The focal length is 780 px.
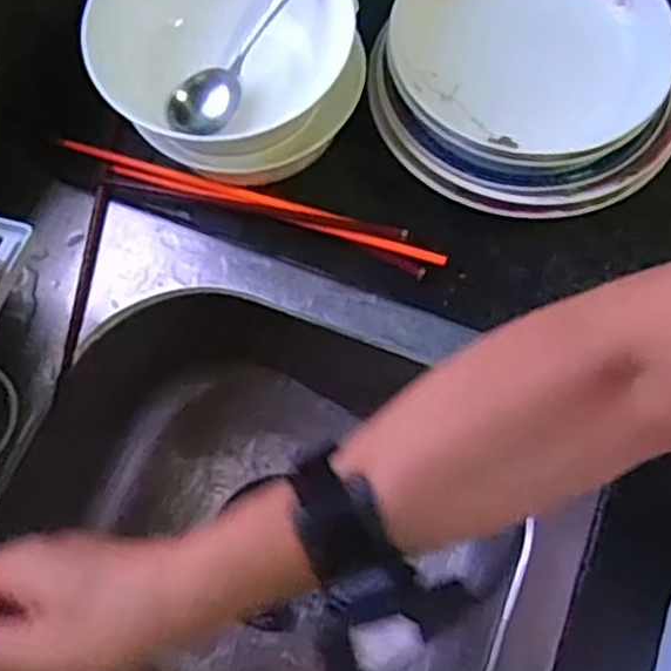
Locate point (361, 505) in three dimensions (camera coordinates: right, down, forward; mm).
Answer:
(11, 72, 339)

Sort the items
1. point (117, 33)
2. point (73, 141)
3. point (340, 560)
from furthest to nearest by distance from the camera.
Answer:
1. point (73, 141)
2. point (117, 33)
3. point (340, 560)

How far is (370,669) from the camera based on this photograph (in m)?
0.335

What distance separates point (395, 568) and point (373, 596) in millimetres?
15

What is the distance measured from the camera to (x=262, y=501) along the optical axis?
13.79 inches

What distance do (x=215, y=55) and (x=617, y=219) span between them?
0.290 metres

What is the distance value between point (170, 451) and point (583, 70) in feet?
1.373

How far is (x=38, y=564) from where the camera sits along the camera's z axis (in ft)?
1.200

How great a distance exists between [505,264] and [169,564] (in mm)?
285

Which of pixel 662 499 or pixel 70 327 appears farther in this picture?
pixel 70 327

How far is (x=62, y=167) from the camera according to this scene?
54.4 centimetres

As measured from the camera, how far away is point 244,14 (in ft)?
1.606

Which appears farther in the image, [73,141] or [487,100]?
[73,141]

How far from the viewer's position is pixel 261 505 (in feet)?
1.146

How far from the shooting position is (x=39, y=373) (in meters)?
0.506

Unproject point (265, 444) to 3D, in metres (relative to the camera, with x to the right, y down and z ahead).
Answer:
(-0.056, 0.086, 0.633)

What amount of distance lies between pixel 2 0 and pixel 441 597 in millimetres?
452

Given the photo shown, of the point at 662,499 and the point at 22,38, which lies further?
the point at 22,38

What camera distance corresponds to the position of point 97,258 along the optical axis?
0.528 meters

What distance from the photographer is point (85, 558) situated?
36.3cm

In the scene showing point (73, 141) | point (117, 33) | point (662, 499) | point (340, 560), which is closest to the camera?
point (340, 560)

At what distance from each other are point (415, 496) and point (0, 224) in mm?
287

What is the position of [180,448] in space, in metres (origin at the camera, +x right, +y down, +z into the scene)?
(-0.124, 0.090, 0.633)
